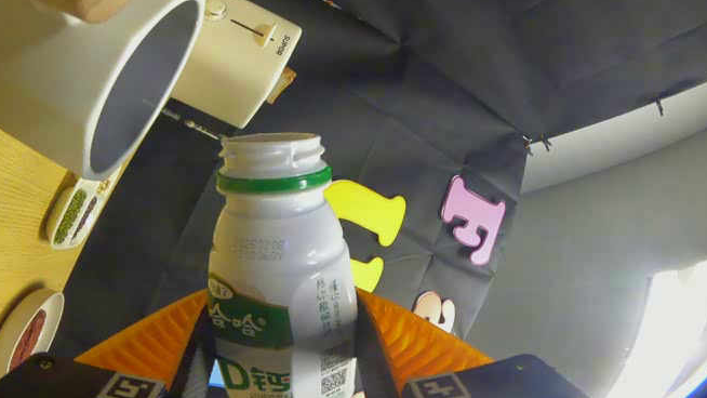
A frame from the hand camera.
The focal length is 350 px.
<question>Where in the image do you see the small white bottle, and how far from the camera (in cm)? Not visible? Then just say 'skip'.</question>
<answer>(281, 292), 10.2 centimetres</answer>
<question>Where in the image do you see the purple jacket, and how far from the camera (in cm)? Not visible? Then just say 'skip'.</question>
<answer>skip</answer>
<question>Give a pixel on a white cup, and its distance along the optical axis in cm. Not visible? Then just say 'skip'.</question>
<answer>(43, 70), 5.5 centimetres</answer>
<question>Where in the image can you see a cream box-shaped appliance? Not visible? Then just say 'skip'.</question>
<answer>(238, 55)</answer>
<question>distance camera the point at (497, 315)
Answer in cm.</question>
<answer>Maybe 163.3 centimetres.</answer>
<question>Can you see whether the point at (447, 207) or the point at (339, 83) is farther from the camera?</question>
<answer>Looks like the point at (447, 207).</answer>
